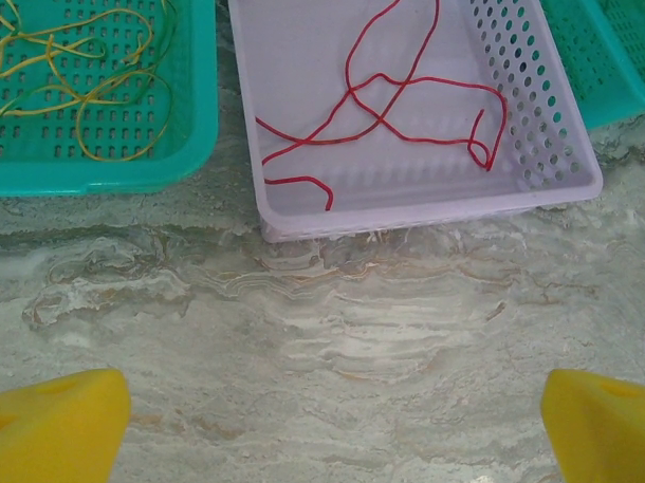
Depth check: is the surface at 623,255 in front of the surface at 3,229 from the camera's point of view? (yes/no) No.
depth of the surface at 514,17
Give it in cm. 35.6
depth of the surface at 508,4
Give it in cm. 36.2
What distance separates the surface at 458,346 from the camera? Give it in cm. 32.9
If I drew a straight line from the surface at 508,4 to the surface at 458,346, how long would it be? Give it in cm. 30.2
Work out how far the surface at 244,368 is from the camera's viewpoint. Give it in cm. 29.2
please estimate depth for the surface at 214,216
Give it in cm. 31.6
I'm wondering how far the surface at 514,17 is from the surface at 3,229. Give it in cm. 43.5
